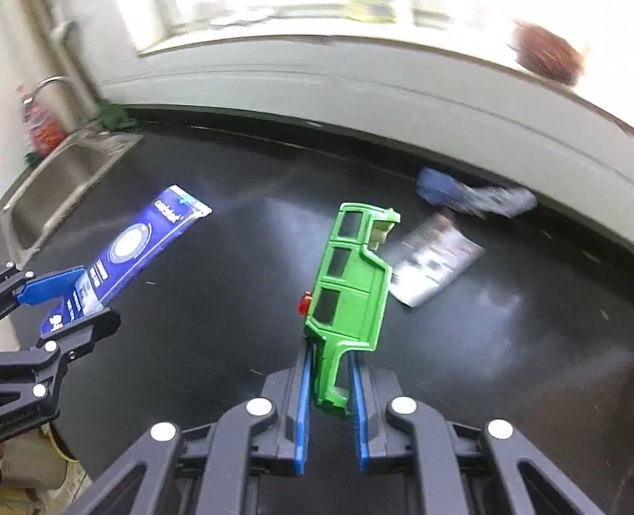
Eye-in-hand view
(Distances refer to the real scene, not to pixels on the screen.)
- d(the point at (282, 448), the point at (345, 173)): 14 inches.
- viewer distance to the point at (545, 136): 9 inches.
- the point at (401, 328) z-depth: 11 inches.
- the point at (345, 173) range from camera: 16 inches.
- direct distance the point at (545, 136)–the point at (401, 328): 10 inches.
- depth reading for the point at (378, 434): 3 inches.
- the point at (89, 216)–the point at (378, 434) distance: 22 inches.
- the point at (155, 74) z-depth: 19 inches.
